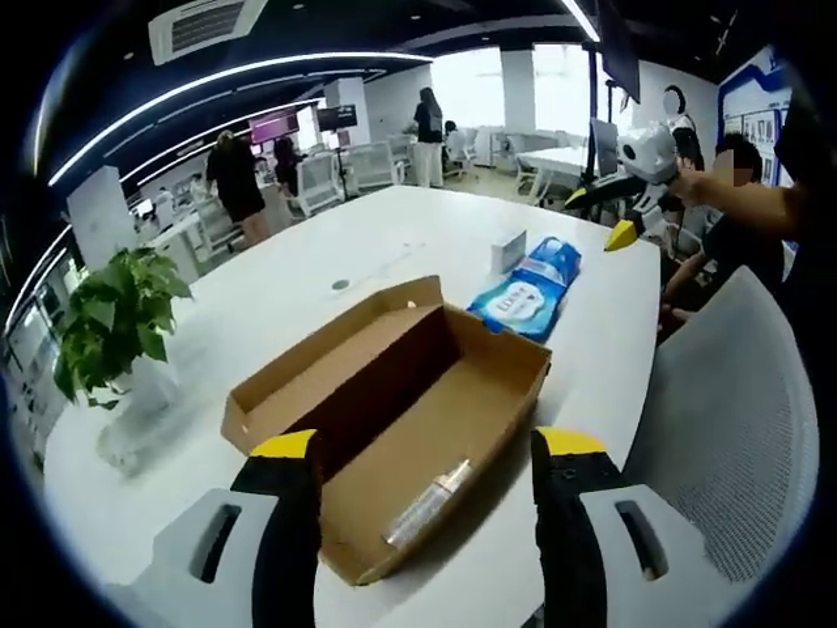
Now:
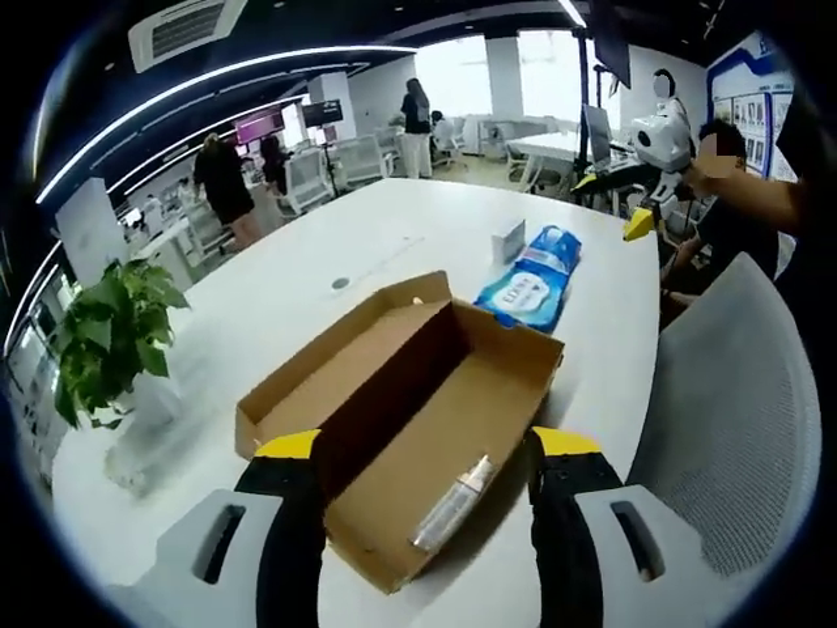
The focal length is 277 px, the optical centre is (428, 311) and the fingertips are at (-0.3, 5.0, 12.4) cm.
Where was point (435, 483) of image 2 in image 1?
[414, 483]
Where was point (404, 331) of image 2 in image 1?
[393, 333]
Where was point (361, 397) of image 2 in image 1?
[344, 393]
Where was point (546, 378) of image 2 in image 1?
[529, 385]
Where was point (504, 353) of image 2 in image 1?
[492, 359]
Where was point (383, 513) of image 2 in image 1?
[361, 509]
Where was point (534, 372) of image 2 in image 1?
[519, 378]
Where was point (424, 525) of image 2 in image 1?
[399, 524]
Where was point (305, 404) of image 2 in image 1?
[293, 398]
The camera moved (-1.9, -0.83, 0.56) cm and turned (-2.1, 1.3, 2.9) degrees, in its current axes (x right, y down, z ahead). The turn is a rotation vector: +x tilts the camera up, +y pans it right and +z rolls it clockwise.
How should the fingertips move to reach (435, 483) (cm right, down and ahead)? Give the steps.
Same point in image 1: (414, 483)
Lens distortion: too large to triangulate
Estimated depth ~ 25.7 cm
Right of the camera ~ 0.7 cm
Down from the camera ~ 18.6 cm
Offset = (right, down, depth) - fingertips = (0.7, 18.6, 25.7) - (-0.3, 5.0, 12.4) = (1.0, 13.6, 13.3) cm
Between the fingers? no
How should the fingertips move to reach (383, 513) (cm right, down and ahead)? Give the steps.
Same point in image 1: (361, 509)
Lens distortion: too large to triangulate
Estimated depth ~ 23.4 cm
Right of the camera ~ -4.8 cm
Down from the camera ~ 21.5 cm
Offset = (right, down, depth) - fingertips = (-4.8, 21.5, 23.4) - (-0.3, 5.0, 12.4) = (-4.5, 16.5, 11.0) cm
Between the fingers? no
